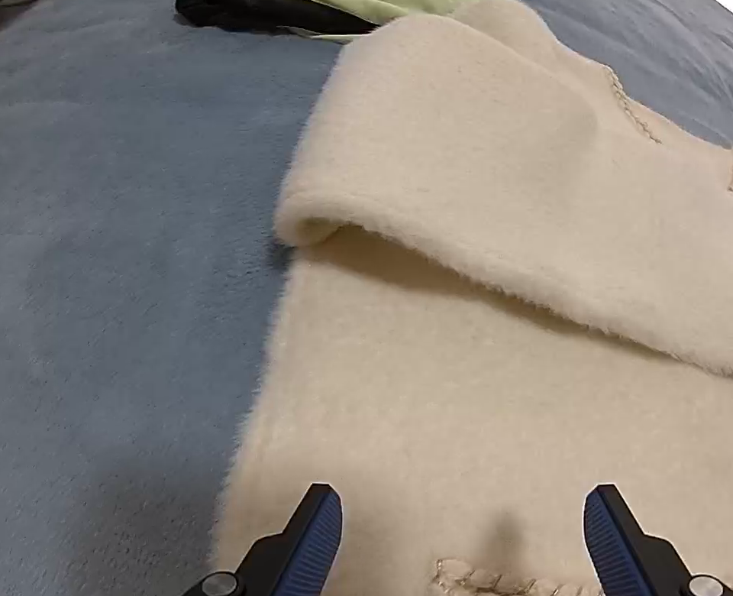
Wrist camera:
**what's the real distance the surface at (124, 91) to the cream fleece jacket at (537, 332)
Use centimeters. Tell me briefly.**
Approximately 29.3 cm.

**Find which of the cream fleece jacket at (537, 332) and the surface at (124, 91) lies farther from the camera. Tell me briefly.**
Probably the surface at (124, 91).

**What's the z-distance of the surface at (143, 76) from the camera, in centimeters? Tell me briefly.**
Maybe 27.4 cm.

**Tell which is farther away: the surface at (677, 91) or the surface at (360, 318). Answer in a sentence.**
It would be the surface at (677, 91).

**Depth comparison between the surface at (217, 254) and the surface at (390, 380): which is farther? Answer in a sentence.**
The more distant is the surface at (217, 254).

**Find the distance between the surface at (677, 91) and the surface at (217, 254). Use centimeters. Answer in a sentence.**
It comes to 48.3 cm.

